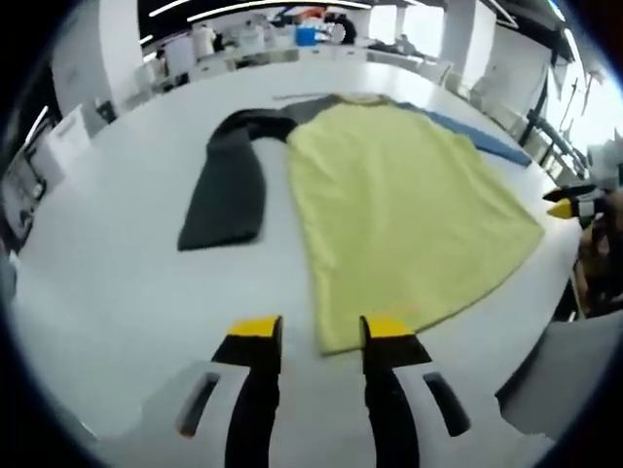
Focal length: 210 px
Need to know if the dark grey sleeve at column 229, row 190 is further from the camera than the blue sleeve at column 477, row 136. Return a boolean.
False
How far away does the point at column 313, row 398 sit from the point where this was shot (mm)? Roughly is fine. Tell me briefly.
Looks like 102 mm.
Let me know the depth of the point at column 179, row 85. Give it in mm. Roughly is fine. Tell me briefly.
Approximately 2376 mm.
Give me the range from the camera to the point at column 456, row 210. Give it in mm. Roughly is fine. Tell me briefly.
About 196 mm.
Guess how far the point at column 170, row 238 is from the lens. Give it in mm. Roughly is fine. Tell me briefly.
Roughly 170 mm from the viewpoint.
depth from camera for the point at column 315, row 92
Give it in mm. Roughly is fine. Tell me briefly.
Looks like 405 mm.
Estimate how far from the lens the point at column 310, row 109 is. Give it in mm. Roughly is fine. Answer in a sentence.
I'd say 324 mm.
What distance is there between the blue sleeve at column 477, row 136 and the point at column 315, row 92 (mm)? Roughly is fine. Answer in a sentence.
That's roughly 393 mm.
